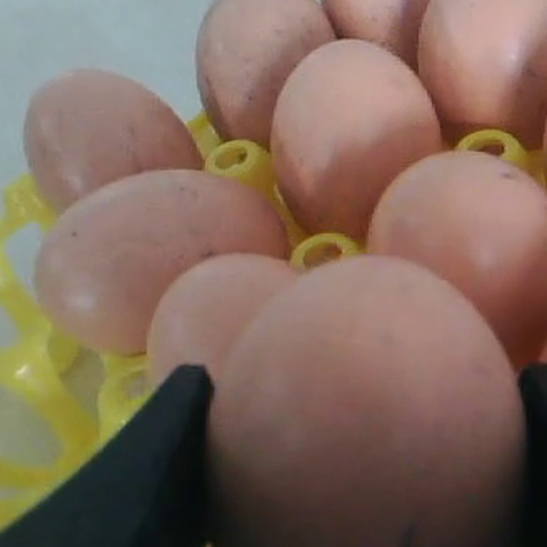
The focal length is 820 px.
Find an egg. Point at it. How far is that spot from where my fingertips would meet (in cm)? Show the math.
Where the fingertips would meet: at (366, 424), depth ≈ 12.0 cm
Egg: at (366, 441), depth ≈ 8.9 cm
Forward = object depth - fingertip depth = 8.9 - 12.0 = -3.1 cm
Right of the fingertips ≈ 0.0 cm
Down from the fingertips ≈ -0.6 cm
Total distance = sqrt(forward^2 + right^2 + down^2) = sqrt((-3.1)^2 + 0.0^2 + (-0.6)^2) = 3.2 cm
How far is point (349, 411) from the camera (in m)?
0.09
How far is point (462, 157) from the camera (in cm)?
16.7
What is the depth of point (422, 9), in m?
0.23
